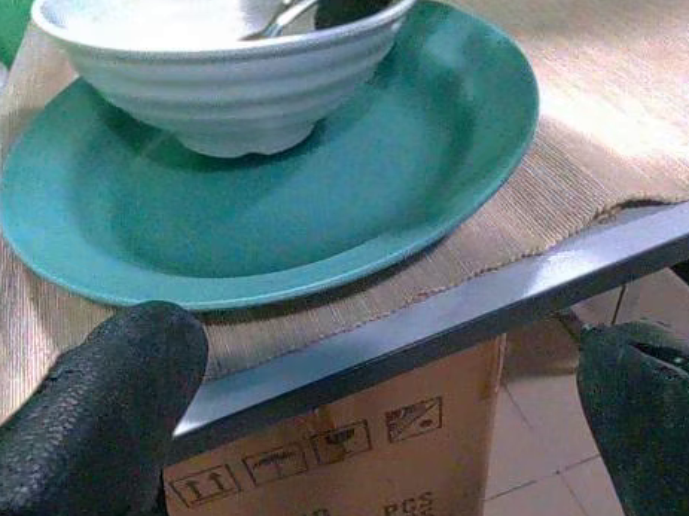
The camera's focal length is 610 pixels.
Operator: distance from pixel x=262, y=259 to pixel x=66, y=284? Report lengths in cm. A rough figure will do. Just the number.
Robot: 7
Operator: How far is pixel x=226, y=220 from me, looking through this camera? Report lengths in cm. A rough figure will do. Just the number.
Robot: 25
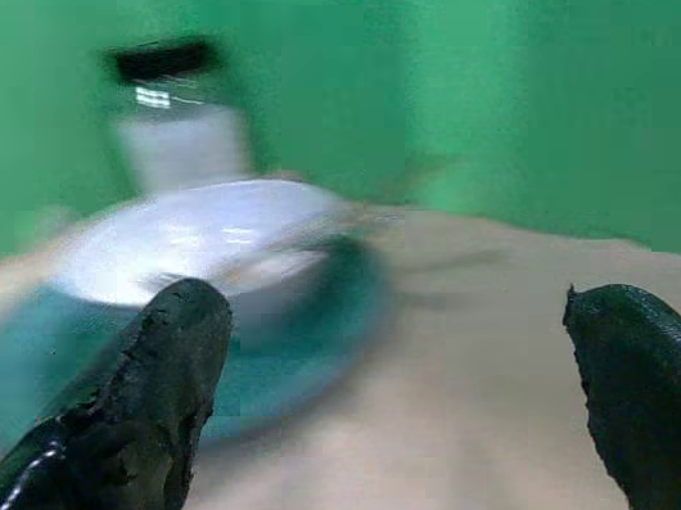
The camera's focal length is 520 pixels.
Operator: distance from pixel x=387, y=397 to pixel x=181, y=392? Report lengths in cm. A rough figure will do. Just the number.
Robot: 19
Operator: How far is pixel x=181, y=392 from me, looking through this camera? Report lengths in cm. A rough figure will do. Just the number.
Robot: 8
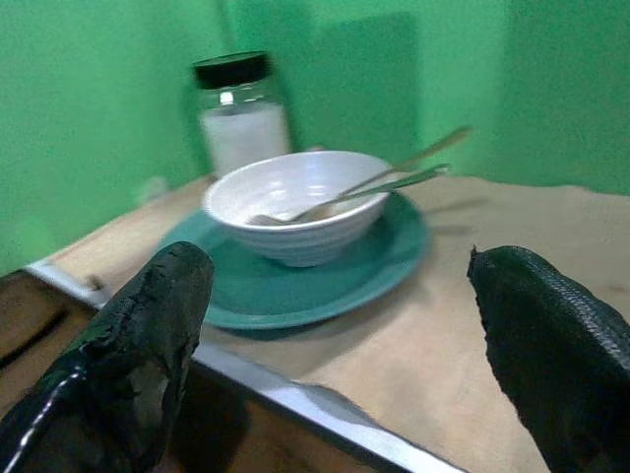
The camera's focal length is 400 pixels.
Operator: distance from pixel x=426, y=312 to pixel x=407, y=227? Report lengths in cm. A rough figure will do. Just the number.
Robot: 8
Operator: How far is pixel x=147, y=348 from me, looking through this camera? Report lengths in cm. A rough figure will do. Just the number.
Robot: 7
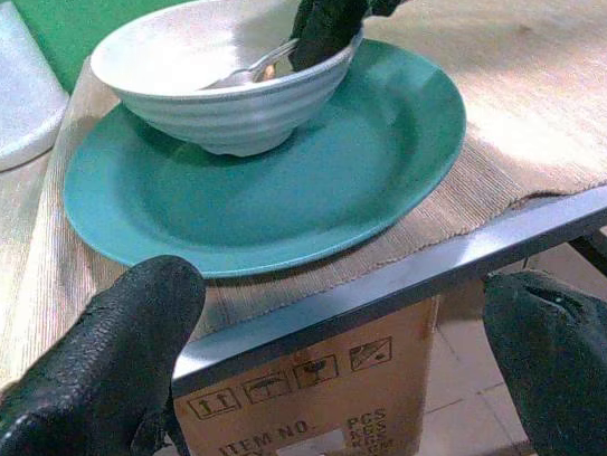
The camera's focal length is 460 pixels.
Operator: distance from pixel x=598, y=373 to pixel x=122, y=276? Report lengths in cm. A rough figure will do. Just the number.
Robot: 8
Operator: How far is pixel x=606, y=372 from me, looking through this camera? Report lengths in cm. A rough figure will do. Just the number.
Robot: 6
